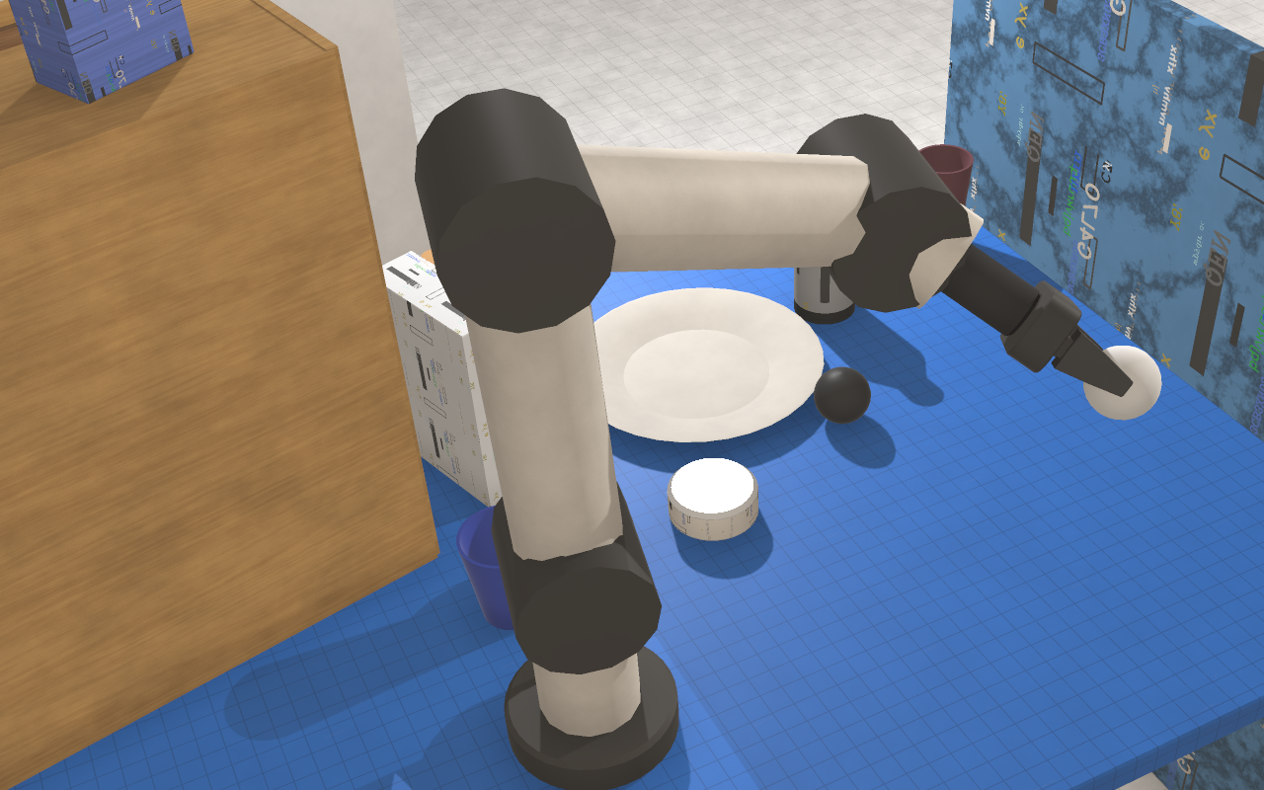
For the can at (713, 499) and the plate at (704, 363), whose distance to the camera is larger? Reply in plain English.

The plate is the more distant one.

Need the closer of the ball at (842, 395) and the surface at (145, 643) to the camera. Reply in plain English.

Going with the surface at (145, 643).

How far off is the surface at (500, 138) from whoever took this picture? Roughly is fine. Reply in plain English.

The camera is 0.9 m from the surface at (500, 138).

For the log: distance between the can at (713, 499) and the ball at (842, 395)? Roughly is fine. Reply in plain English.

It's about 0.2 m.

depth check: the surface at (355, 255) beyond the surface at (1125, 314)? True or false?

false

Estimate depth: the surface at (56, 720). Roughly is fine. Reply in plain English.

That's 1.2 m.

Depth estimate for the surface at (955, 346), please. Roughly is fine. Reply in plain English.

I'd estimate 1.6 m.

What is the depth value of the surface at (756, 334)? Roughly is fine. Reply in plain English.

About 1.7 m.

